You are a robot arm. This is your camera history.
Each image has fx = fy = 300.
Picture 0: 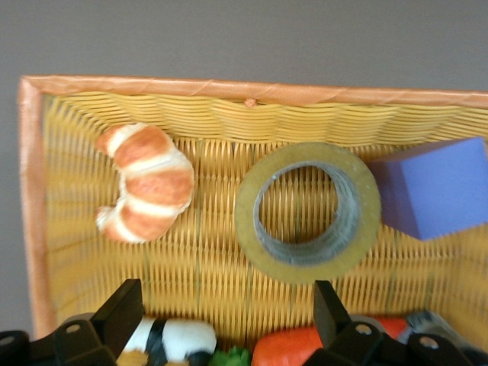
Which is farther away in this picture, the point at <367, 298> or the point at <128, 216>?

point at <367, 298>

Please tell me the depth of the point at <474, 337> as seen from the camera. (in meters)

0.27

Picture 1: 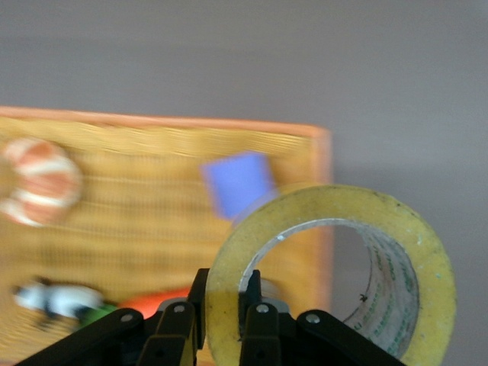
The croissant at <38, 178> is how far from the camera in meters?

0.31

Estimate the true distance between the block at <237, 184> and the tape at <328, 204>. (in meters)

0.18

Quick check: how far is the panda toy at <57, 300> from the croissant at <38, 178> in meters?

0.14

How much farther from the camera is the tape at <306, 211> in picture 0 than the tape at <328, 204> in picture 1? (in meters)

0.15

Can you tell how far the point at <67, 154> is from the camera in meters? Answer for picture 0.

0.23

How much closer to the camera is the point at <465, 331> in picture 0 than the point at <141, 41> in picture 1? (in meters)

0.09

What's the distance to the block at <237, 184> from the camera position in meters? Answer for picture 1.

0.31

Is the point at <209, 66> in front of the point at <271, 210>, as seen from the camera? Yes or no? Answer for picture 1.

No.

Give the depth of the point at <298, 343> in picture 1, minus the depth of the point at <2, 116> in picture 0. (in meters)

-0.16

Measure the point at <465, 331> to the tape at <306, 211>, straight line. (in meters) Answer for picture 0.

0.18

